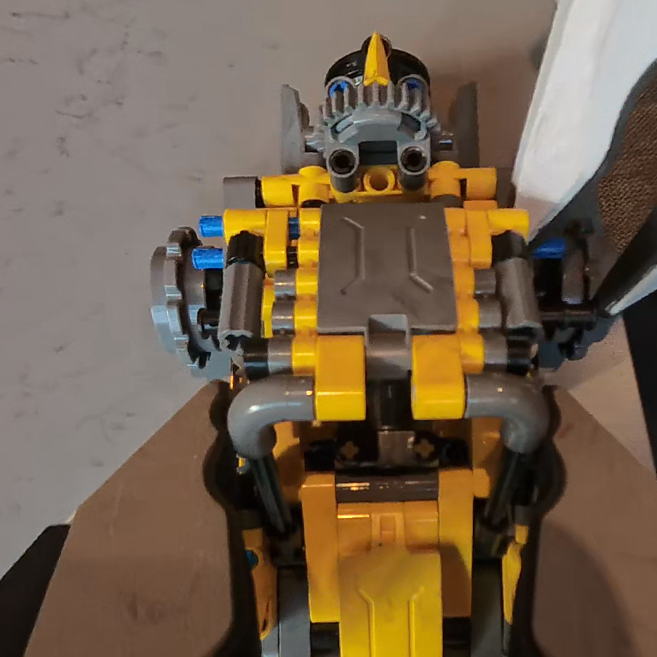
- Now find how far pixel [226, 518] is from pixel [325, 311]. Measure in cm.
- 3.7 centimetres
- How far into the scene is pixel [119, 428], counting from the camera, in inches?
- 7.7 inches
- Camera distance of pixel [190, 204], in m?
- 0.215 metres
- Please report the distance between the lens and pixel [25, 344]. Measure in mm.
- 206 millimetres
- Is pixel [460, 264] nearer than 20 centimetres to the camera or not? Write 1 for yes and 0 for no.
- 1
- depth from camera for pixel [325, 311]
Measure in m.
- 0.101 metres
